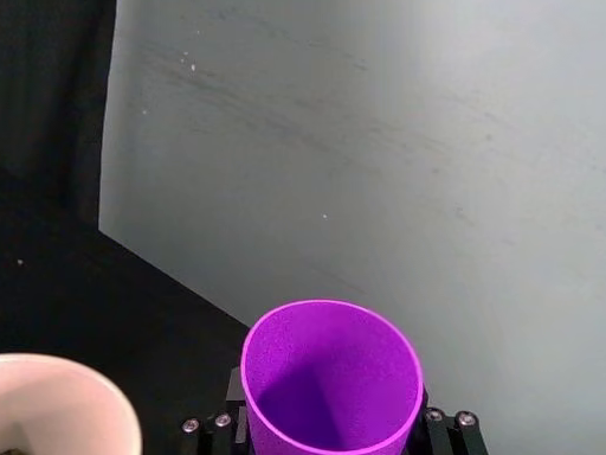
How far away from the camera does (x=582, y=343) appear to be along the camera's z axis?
64.3cm

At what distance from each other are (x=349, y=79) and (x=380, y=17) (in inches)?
3.80

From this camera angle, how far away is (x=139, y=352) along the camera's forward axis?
41.9cm

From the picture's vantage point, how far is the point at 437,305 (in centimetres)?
71.9

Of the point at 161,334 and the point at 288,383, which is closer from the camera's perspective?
the point at 288,383

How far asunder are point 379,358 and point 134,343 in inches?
12.96

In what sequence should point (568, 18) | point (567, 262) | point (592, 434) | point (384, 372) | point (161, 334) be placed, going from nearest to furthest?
point (384, 372) < point (161, 334) < point (568, 18) < point (567, 262) < point (592, 434)

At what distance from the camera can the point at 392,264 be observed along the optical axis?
73.4cm

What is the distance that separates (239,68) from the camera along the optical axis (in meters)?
0.77

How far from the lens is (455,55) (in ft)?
2.06

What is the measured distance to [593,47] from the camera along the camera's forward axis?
56.0 cm

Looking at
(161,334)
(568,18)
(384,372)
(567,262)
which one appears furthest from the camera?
(567,262)

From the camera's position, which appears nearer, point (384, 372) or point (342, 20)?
point (384, 372)

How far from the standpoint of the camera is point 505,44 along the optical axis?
0.60 m

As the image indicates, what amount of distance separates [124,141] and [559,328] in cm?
81.6

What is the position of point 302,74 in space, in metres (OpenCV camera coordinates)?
(-0.001, -0.241, 0.723)

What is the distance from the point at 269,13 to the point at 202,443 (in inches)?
28.20

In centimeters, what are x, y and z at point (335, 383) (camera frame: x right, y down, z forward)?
(1.1, 5.5, 16.6)

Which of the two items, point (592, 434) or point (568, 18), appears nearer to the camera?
point (568, 18)

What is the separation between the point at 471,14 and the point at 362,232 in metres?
0.34

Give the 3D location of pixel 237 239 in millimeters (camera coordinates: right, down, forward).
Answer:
(-120, 22, 851)

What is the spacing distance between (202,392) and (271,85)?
51.2 centimetres

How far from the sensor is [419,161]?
678mm
